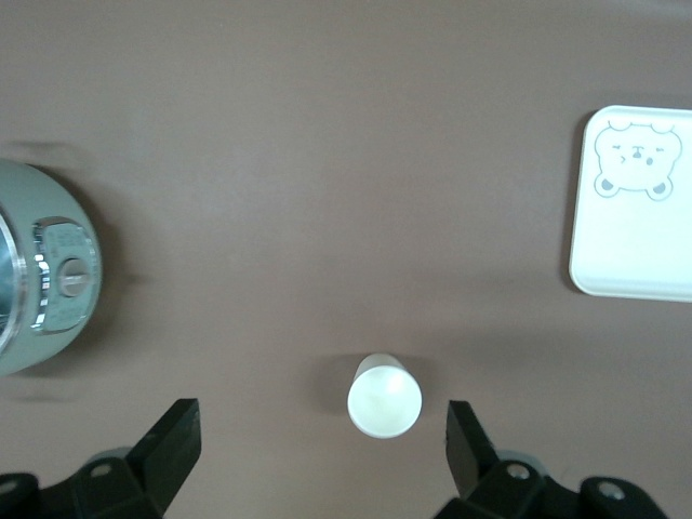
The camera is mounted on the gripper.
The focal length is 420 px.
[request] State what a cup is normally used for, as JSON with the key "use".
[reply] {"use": "holding drinks"}
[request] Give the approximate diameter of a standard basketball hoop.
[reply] About 45 cm (18 inches)
[request] Work out whether the cream bear tray @ (x=637, y=204) or the spot @ (x=42, y=281) is the more distant one.
[reply] the cream bear tray
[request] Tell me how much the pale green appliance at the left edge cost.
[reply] I can't tell what it cost from a photo.
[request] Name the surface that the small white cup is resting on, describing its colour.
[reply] A plain greyish-beige surface
[request] Tell me the distance from the camera to the point at (x=306, y=255).
[reply] 51.0 cm
